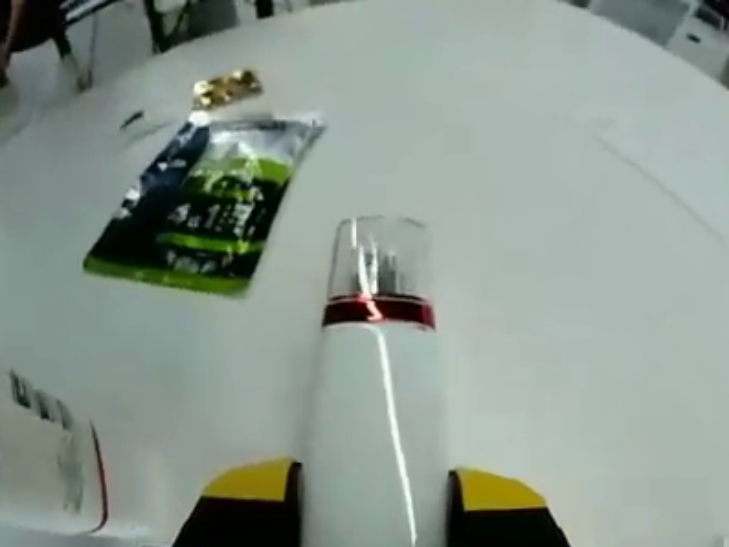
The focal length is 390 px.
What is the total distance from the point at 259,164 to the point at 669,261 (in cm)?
25.6

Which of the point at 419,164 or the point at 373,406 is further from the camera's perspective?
the point at 419,164

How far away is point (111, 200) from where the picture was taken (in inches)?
8.90

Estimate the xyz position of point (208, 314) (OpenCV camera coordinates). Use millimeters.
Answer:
(-71, 18, 166)

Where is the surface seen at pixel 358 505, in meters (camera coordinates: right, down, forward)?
(-0.002, 0.055, 0.080)

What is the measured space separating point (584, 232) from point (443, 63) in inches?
9.33

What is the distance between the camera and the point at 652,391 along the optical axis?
132 mm

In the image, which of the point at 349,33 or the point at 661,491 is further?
the point at 349,33

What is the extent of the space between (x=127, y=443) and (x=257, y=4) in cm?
76.5

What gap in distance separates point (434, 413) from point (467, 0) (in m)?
0.712

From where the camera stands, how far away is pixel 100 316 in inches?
6.59

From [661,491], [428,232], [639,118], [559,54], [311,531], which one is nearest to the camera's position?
[311,531]

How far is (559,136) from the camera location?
252 millimetres

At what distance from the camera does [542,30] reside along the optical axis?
45.0 cm

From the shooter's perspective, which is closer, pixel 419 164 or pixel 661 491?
pixel 661 491

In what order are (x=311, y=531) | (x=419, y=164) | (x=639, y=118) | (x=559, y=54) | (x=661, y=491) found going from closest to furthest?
(x=311, y=531)
(x=661, y=491)
(x=419, y=164)
(x=639, y=118)
(x=559, y=54)

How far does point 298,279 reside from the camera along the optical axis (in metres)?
0.176

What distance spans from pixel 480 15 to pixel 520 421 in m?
0.582

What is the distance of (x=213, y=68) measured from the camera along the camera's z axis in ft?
1.179

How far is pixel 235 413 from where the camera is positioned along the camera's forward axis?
138mm

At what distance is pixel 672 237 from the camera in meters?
0.188

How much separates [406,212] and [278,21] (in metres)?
0.460

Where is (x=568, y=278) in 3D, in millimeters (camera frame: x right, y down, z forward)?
(100, 2, 172)
